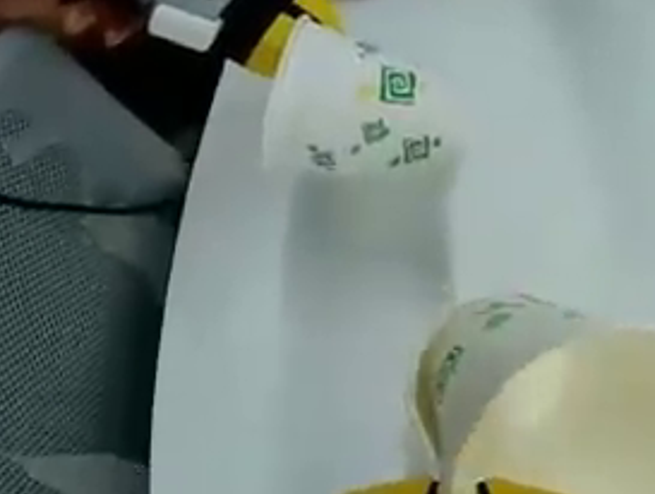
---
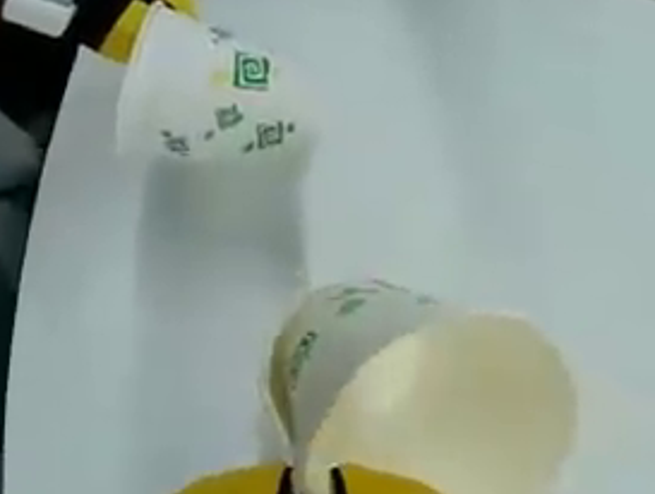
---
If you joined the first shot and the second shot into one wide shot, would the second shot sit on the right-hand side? Yes.
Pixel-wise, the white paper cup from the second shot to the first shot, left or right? Right.
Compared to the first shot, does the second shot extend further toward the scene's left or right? Right.
